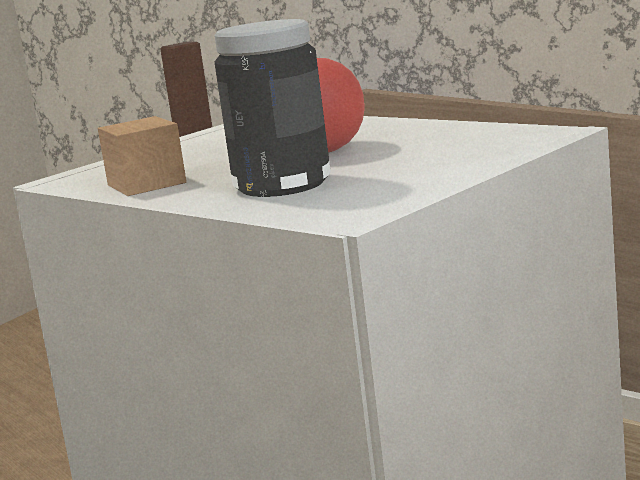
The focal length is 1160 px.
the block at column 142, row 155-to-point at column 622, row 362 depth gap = 0.6 m
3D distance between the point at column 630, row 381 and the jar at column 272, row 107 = 0.8 m
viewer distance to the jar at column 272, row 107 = 0.8 m
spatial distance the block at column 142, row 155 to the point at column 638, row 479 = 0.7 m
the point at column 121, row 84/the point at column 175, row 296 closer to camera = the point at column 175, row 296
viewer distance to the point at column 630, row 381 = 1.4 m
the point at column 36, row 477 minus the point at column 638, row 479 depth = 2.3 m
